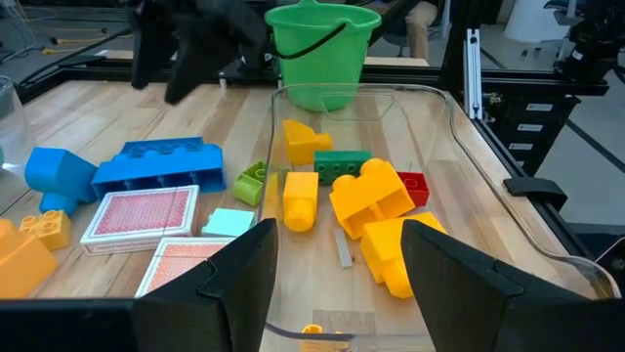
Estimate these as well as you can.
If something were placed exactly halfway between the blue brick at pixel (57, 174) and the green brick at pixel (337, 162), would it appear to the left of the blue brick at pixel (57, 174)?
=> no
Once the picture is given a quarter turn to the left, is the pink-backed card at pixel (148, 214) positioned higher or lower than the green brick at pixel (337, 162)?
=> lower
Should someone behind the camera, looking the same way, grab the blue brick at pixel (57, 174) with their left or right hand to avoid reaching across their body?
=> left
